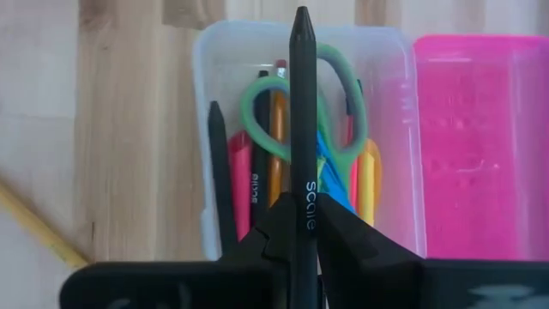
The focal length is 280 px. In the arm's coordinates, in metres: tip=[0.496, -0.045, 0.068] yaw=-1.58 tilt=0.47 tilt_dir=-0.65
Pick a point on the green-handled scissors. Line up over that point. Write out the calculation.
Green-handled scissors: at (269, 82)
Where the gripper would land: (264, 189)
Offset right in the image ≈ 0.001 m
Offset up in the image ≈ 0.061 m
Image right, in the arm's axes = (cos(yaw), sin(yaw)) = (cos(-1.58), sin(-1.58)) = (-0.009, -1.000)
Image up, in the arm's axes = (-sin(yaw), cos(yaw)) = (1.000, -0.009)
Move = offset right · image right + offset up · image up = 0.001 · (-0.009, -1.000) + 0.061 · (1.000, -0.009) = (0.061, -0.002) m
New position = tip + move = (0.496, -0.045) + (0.061, -0.002) = (0.557, -0.047) m
Distance to move = √(0.061² + (-0.002)²) = 0.061 m
Already lined up (within 0.02 m)? 0.061 ≥ 0.02, so no
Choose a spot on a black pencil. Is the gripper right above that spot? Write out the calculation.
Black pencil: at (305, 67)
Where the gripper would land: (264, 189)
Offset right in the image ≈ -0.004 m
Offset up in the image ≈ 0.049 m
Image right, in the arm's axes = (cos(yaw), sin(yaw)) = (cos(-1.58), sin(-1.58)) = (-0.009, -1.000)
Image up, in the arm's axes = (-sin(yaw), cos(yaw)) = (1.000, -0.009)
Move = offset right · image right + offset up · image up = -0.004 · (-0.009, -1.000) + 0.049 · (1.000, -0.009) = (0.049, 0.004) m
New position = tip + move = (0.496, -0.045) + (0.049, 0.004) = (0.545, -0.041) m
Distance to move = √(0.049² + 0.004²) = 0.049 m
Lined up (within 0.02 m)? 0.049 ≥ 0.02, so no
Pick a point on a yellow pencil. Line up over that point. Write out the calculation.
Yellow pencil: at (27, 219)
Where the gripper would land: (264, 189)
Offset right in the image ≈ -0.124 m
Offset up in the image ≈ -0.014 m
Image right, in the arm's axes = (cos(yaw), sin(yaw)) = (cos(-1.58), sin(-1.58)) = (-0.009, -1.000)
Image up, in the arm's axes = (-sin(yaw), cos(yaw)) = (1.000, -0.009)
Move = offset right · image right + offset up · image up = -0.124 · (-0.009, -1.000) + (-0.014) · (1.000, -0.009) = (-0.013, 0.124) m
New position = tip + move = (0.496, -0.045) + (-0.013, 0.124) = (0.483, 0.079) m
Distance to move = √((-0.013)² + 0.124²) = 0.125 m
Already lined up (within 0.02 m)? 0.125 ≥ 0.02, so no
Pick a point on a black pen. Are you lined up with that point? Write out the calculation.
Black pen: at (262, 103)
Where the gripper would land: (264, 189)
Offset right in the image ≈ -0.002 m
Offset up in the image ≈ 0.050 m
Image right, in the arm's axes = (cos(yaw), sin(yaw)) = (cos(-1.58), sin(-1.58)) = (-0.009, -1.000)
Image up, in the arm's axes = (-sin(yaw), cos(yaw)) = (1.000, -0.009)
Move = offset right · image right + offset up · image up = -0.002 · (-0.009, -1.000) + 0.050 · (1.000, -0.009) = (0.050, 0.002) m
New position = tip + move = (0.496, -0.045) + (0.050, 0.002) = (0.546, -0.043) m
Distance to move = √(0.050² + 0.002²) = 0.050 m
Lined up (within 0.02 m)? 0.050 ≥ 0.02, so no
